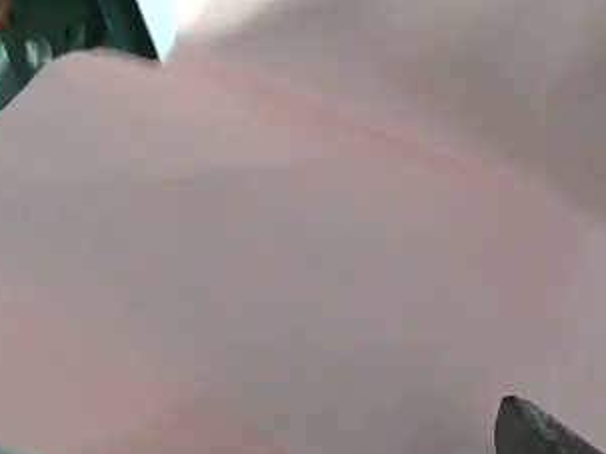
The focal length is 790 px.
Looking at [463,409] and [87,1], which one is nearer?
[463,409]

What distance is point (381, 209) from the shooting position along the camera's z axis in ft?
0.699

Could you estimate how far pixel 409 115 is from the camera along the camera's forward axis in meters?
0.235

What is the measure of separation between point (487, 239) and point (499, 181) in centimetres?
1.8

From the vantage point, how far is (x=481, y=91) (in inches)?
8.57

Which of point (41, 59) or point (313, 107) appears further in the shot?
point (41, 59)

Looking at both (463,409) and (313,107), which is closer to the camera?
(463,409)

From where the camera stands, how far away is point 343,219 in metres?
0.212

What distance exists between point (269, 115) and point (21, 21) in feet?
0.667

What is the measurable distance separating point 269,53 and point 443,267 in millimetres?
116

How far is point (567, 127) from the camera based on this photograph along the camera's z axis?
19.8 centimetres

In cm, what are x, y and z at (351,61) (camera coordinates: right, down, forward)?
(1.6, -5.2, 25.4)

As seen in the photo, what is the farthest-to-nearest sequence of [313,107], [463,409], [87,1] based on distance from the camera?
[87,1] → [313,107] → [463,409]

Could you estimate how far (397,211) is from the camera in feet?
0.696

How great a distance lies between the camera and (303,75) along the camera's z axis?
268 millimetres

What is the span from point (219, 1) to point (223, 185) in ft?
0.359

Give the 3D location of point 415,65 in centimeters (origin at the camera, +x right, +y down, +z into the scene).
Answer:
(3.3, -4.7, 23.5)

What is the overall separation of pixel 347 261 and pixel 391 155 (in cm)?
3.9

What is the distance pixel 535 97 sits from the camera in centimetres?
20.5

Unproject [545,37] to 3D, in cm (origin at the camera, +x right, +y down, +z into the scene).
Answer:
(6.2, -4.9, 20.4)

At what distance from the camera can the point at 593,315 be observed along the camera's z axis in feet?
0.593

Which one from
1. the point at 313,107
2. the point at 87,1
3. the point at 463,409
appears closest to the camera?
the point at 463,409
